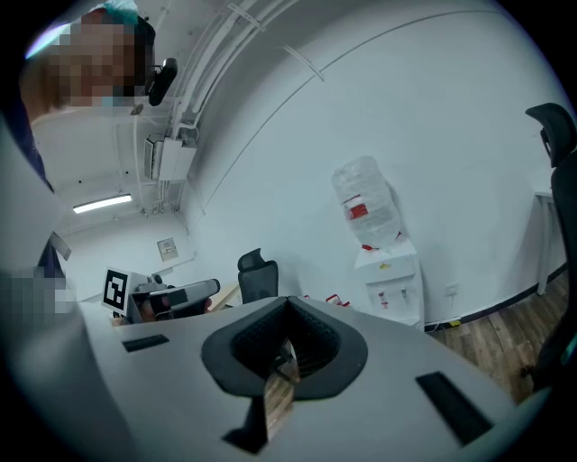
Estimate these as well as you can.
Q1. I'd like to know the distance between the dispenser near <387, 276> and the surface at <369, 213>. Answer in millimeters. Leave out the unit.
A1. 298

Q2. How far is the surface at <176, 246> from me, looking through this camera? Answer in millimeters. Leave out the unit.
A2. 2934

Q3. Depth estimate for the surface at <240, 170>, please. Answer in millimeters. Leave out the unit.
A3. 1319

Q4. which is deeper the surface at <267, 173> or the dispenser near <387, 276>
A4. surface at <267, 173>

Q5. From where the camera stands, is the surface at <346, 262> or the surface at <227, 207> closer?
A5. surface at <346, 262>

